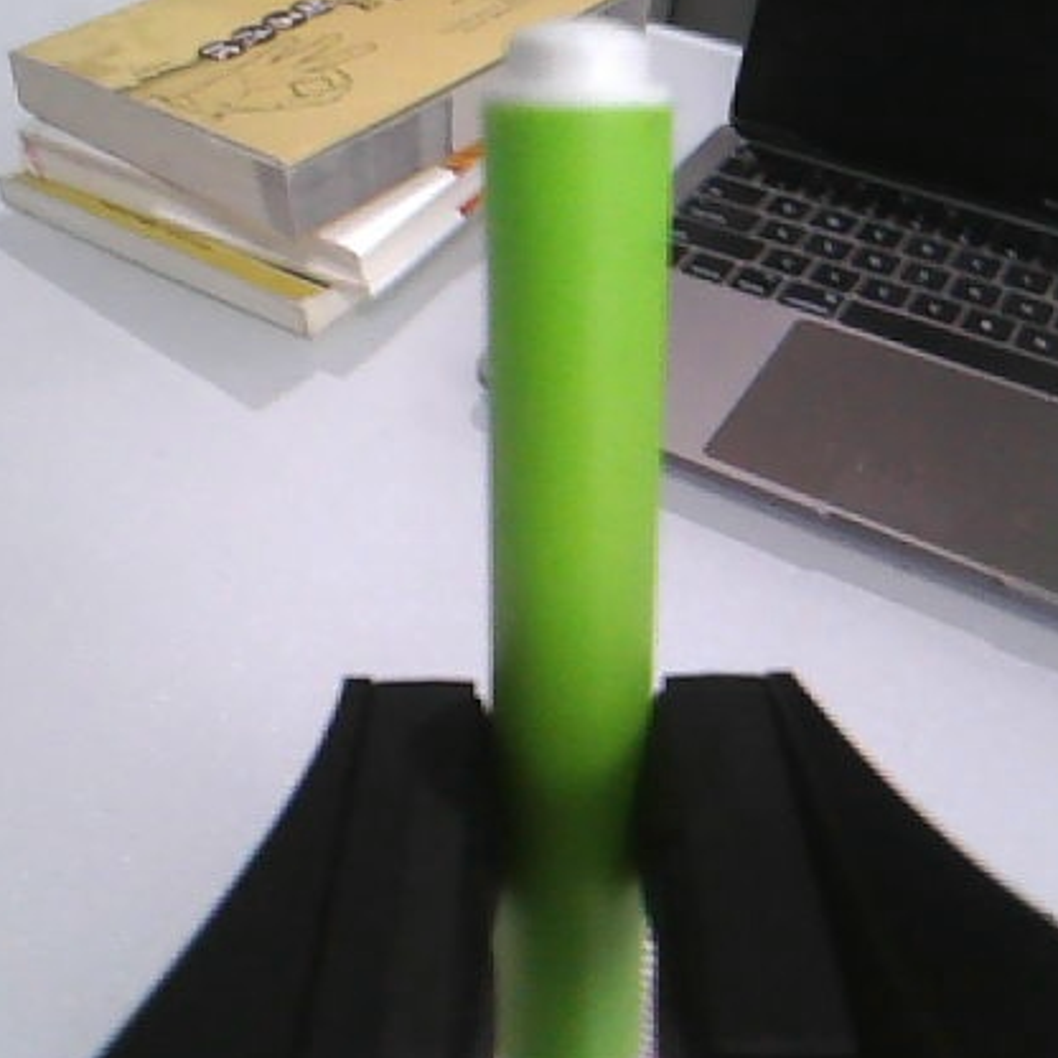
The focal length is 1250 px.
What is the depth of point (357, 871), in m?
0.09
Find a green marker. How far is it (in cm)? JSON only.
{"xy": [576, 120], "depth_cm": 8.5}
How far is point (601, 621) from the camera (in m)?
0.10
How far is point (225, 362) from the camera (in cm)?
42.8
